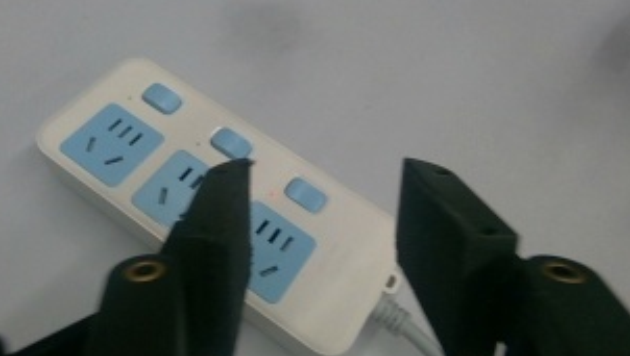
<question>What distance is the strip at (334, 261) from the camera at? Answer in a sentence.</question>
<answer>The distance from the camera to the strip at (334, 261) is 195 mm.</answer>
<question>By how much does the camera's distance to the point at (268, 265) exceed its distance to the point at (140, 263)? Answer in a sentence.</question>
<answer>Relative to the camera, the point at (268, 265) is deeper than the point at (140, 263) by 118 mm.</answer>
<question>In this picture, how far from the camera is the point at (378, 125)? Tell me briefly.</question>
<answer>The point at (378, 125) is at a depth of 270 mm.</answer>
